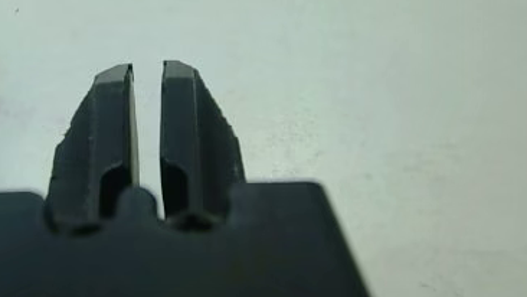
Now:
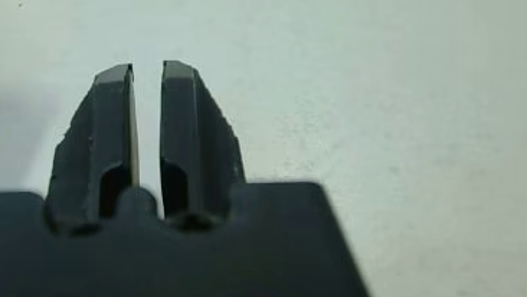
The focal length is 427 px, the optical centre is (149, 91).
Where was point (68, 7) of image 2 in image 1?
[64, 14]
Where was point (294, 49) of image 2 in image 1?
[280, 60]
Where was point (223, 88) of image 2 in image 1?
[216, 98]
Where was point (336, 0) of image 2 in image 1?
[318, 12]
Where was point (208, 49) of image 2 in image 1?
[200, 59]
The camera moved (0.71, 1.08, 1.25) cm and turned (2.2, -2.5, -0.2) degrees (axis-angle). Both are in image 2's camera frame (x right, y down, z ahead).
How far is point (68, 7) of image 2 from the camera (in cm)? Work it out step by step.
Same point in image 1: (64, 14)
Lens distortion: small
Corrected for the turn = (64, 14) rotated by (-2.2, 2.5, 0.2) degrees = (84, 31)
Shift in y = 31 - 7 = 24 px
Pixels from centre = 31 - 91 = -60 px
Depth = (focal length · move down - pixels from centre · move ahead) / shift = (427 · 1.08 - (-60) · 1.25) / 24 = (461.16 - (-75)) / 24 = 536.16 / 24 = 22.3 cm
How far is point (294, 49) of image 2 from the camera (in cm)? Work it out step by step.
Same point in image 1: (280, 60)
Lens distortion: small
Corrected for the turn = (280, 60) rotated by (-2.2, 2.5, 0.2) degrees = (300, 77)
Shift in y = 77 - 49 = 28 px
Pixels from centre = 77 - 91 = -14 px
Depth = (focal length · move down - pixels from centre · move ahead) / shift = (427 · 1.08 - (-14) · 1.25) / 28 = (461.16 - (-17.5)) / 28 = 478.66 / 28 = 17.1 cm
